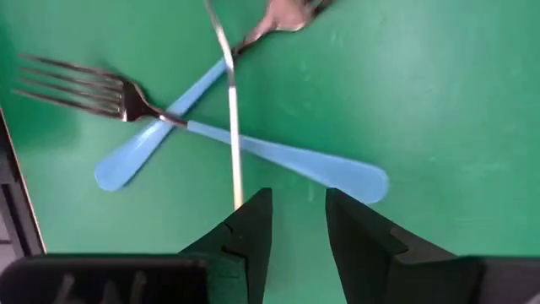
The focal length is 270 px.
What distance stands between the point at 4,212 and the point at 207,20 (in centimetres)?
17.6

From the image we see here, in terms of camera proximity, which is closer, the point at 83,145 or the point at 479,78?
the point at 479,78

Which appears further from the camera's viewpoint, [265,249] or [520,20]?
[520,20]

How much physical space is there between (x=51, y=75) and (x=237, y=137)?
0.114 metres

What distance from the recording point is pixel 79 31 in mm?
146

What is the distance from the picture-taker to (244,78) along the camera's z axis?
0.449 ft

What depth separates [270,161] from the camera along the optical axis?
0.142m

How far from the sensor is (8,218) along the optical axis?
17.2 cm

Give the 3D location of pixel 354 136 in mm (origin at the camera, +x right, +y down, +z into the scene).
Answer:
(40, -9, 134)

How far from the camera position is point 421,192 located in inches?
5.27

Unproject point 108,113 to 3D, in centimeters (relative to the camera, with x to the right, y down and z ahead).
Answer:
(-9.2, -2.3, 15.1)

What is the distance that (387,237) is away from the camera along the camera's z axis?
0.066 m

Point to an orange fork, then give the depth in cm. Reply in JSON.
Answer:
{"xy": [234, 160], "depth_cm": 14.1}

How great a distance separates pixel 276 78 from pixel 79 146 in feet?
0.402

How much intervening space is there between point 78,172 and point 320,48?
0.156 metres

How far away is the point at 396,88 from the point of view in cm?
12.7

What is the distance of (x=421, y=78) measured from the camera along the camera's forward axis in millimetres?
124

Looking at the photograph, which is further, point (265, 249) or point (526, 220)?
point (526, 220)
